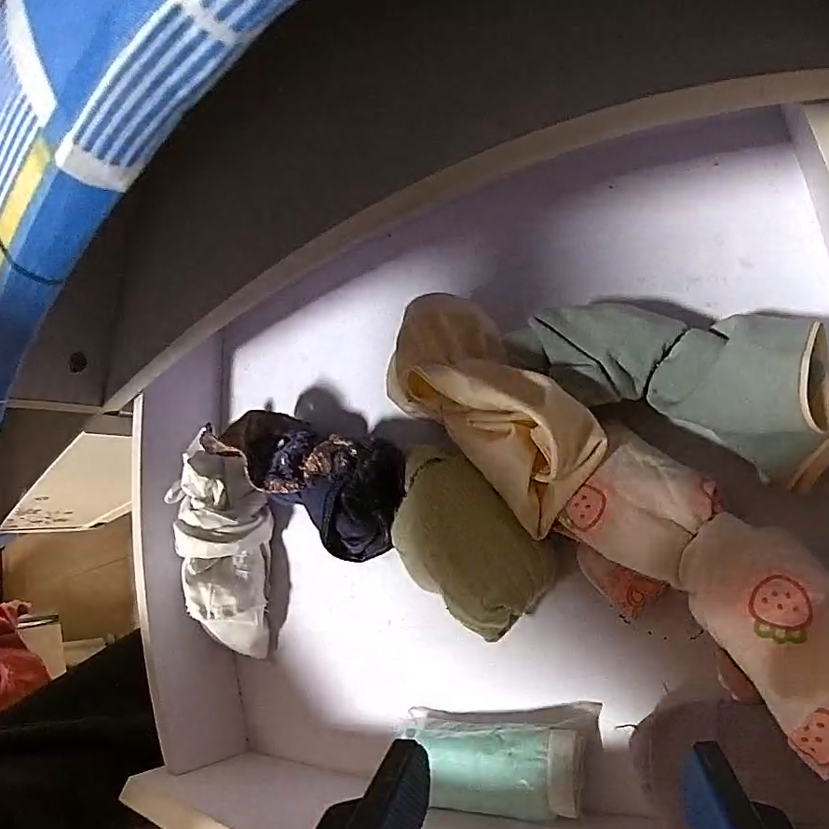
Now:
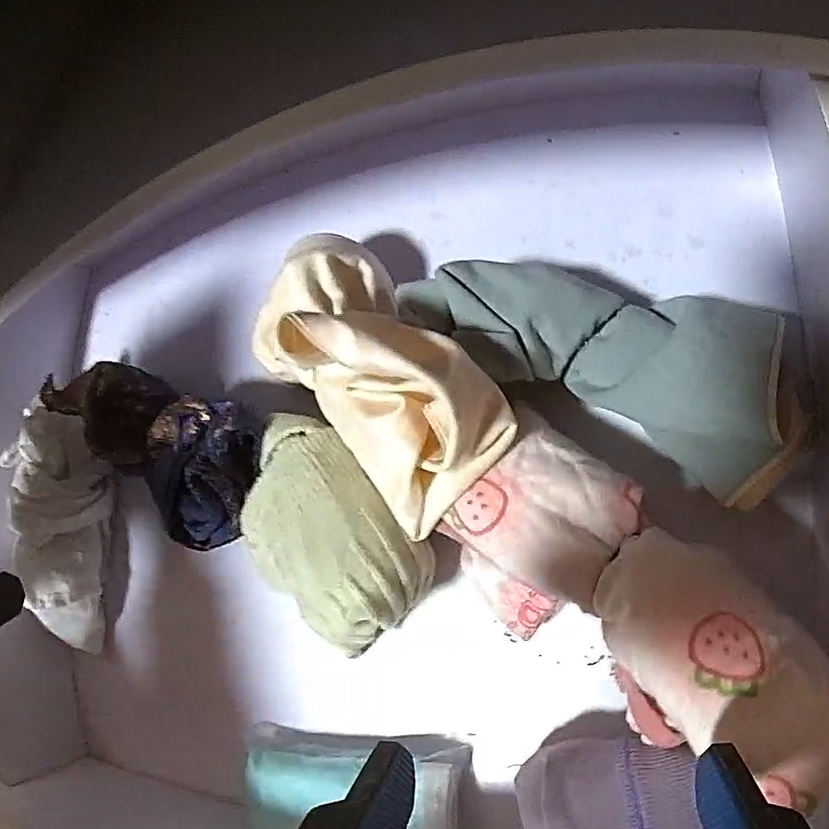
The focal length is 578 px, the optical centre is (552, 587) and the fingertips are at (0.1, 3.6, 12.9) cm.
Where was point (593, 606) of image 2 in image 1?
[680, 582]
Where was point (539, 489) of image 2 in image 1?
[630, 490]
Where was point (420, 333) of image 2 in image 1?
[521, 373]
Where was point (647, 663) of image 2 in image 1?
[721, 625]
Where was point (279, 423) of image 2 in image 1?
[417, 452]
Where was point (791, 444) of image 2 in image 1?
out of view
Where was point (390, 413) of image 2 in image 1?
[505, 438]
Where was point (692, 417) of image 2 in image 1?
[746, 418]
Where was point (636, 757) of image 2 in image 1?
[727, 713]
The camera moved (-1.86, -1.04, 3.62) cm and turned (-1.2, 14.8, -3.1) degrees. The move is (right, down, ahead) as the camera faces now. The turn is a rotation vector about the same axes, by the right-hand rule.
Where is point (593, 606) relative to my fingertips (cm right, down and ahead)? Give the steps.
Match in image 1: (680, 582)
Lens distortion: small
Corrected for the turn = (680, 582) rotated by (1.2, -14.8, 3.1) degrees = (529, 573)
Shift in x = 529 - 593 = -64 px
Pixels from centre = 529 - 552 = -23 px
Depth = (focal length * move right - pixels from centre * move ahead) / shift = (578 * (-1.86) - (-23) * 3.62) / (-64) = (-1075.08 - (-83.26)) / (-64) = -991.82 / (-64) = 15.5 cm
Right of the camera = (x - centre x) * depth / focal length = (593 - 552) * 15.5 / 578 = 1.1 cm
Down from the camera = (y - centre y) * depth / focal length = (606 - 587) * 15.5 / 578 = 0.5 cm
Offset = (right, down, depth) - fingertips = (1.1, 0.5, 15.5) - (0.1, 3.6, 12.9) = (1.0, -3.1, 2.6) cm
Between the fingers? no
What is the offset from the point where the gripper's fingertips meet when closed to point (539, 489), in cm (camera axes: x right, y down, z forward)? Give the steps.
Match in image 1: (630, 490)
Lens distortion: small
Corrected for the turn = (630, 490) rotated by (1.2, -14.8, 3.1) degrees = (485, 478)
Shift in x = 485 - 539 = -54 px
Pixels from centre = 485 - 552 = -67 px
Depth = (focal length * move right - pixels from centre * move ahead) / shift = (578 * (-1.86) - (-67) * 3.62) / (-54) = (-1075.08 - (-242.54)) / (-54) = -832.54 / (-54) = 15.4 cm
Right of the camera = (x - centre x) * depth / focal length = (539 - 552) * 15.4 / 578 = -0.3 cm
Down from the camera = (y - centre y) * depth / focal length = (489 - 587) * 15.4 / 578 = -2.6 cm
Offset = (right, down, depth) - fingertips = (-0.3, -2.6, 15.4) - (0.1, 3.6, 12.9) = (-0.4, -6.2, 2.5) cm
Between the fingers? no
